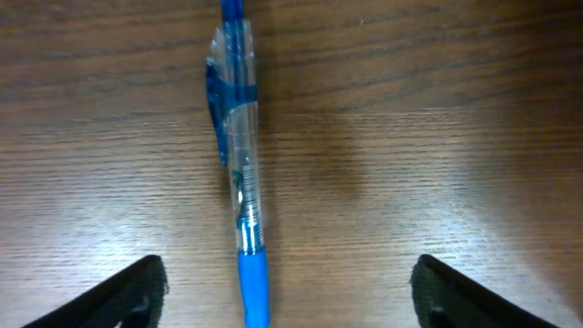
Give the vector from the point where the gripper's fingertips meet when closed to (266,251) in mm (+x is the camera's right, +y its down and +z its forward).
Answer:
(-10, 3, 30)

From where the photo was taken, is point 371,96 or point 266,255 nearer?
point 371,96

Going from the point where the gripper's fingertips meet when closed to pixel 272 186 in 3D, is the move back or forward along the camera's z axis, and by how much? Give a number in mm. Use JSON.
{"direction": "forward", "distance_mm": 19}

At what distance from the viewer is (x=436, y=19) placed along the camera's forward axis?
0.09 meters

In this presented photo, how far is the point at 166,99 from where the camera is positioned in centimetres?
10.3

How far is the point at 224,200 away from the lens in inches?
4.61

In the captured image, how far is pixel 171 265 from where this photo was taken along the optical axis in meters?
0.13

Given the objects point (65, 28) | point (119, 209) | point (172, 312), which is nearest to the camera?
point (65, 28)

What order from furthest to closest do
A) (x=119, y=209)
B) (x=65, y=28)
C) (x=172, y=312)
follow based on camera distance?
(x=172, y=312)
(x=119, y=209)
(x=65, y=28)

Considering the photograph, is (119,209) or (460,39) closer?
(460,39)

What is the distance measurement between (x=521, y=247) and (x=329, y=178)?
90 millimetres

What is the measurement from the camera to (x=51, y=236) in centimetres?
12.3

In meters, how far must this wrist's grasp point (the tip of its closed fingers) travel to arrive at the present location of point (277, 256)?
0.03

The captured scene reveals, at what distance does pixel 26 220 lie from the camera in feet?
0.39

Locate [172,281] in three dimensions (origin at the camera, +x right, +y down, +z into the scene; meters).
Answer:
(-0.054, 0.052, 0.131)

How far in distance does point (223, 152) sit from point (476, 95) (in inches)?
3.54

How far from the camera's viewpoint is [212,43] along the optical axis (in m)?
0.09

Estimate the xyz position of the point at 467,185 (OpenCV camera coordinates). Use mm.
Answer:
(68, 8, 114)

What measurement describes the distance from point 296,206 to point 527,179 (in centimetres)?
9.0

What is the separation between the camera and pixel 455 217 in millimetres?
119

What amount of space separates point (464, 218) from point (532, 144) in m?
0.04

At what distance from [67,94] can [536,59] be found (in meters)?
0.16

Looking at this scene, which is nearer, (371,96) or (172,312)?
(371,96)

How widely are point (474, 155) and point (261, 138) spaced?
0.260ft

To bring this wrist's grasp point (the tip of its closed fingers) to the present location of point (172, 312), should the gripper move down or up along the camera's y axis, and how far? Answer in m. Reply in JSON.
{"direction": "down", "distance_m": 0.036}

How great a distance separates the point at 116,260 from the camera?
127 mm

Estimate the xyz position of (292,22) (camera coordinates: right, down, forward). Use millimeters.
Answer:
(0, -45, 93)
